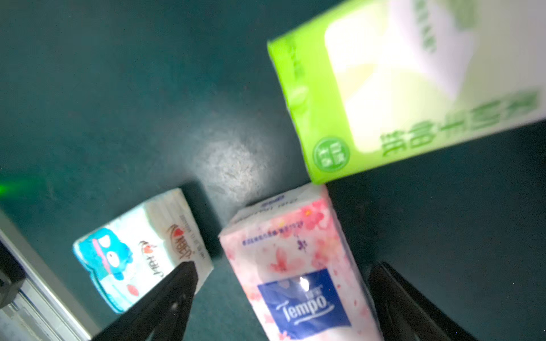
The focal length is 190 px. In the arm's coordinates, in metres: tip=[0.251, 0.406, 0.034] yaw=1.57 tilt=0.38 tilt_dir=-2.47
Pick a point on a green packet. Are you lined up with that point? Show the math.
Green packet: pixel (404, 78)
Going straight down, the gripper lands at: (285, 278)
Offset right in the picture ~ 0.040 m
Offset up in the picture ~ 0.082 m
Picture right, in the arm's axes = (cos(yaw), sin(yaw)) = (cos(1.57), sin(1.57)) = (0.001, 1.000)
Picture up, in the arm's axes = (-sin(yaw), cos(yaw)) = (-1.000, 0.001)
Move = offset right * picture right + offset up * picture up = 0.040 * (0.001, 1.000) + 0.082 * (-1.000, 0.001) = (-0.082, 0.040) m
Goal = tip + move = (0.251, 0.406) + (-0.082, 0.040) = (0.169, 0.446) m
Length of the move = sqrt((-0.082)**2 + 0.040**2) = 0.091 m
Lined up (within 0.02 m)? 0.091 >= 0.02, so no
